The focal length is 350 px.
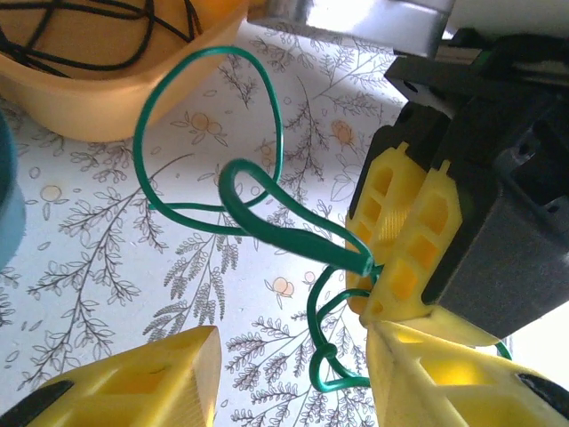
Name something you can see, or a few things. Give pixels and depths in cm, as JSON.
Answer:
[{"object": "orange bin", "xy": [81, 111], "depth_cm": 15.1}]

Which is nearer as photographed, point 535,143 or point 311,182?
point 535,143

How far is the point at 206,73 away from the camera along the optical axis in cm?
22.9

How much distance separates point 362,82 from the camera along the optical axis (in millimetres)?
292

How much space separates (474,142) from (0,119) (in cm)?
15.2

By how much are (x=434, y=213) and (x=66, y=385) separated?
96 mm

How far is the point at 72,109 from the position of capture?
0.488 feet

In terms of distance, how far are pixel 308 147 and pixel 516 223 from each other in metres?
0.18

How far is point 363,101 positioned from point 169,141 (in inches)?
6.34

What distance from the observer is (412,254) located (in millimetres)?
102

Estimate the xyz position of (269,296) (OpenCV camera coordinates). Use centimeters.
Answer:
(-1.0, 4.8, 20.2)

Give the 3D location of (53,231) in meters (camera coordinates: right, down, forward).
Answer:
(-0.117, 0.009, 0.172)

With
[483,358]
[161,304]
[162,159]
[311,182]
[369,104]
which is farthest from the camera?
[369,104]

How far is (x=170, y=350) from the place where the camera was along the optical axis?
0.251 feet

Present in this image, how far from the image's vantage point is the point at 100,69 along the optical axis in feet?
0.67

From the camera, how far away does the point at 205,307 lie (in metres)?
0.19

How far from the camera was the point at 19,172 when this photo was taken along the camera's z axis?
17.5 centimetres

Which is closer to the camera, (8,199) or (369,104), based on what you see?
(8,199)
